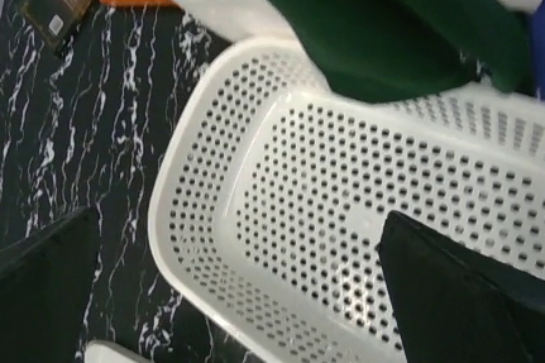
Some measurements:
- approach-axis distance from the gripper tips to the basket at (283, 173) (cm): 22.2
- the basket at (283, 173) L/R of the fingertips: right
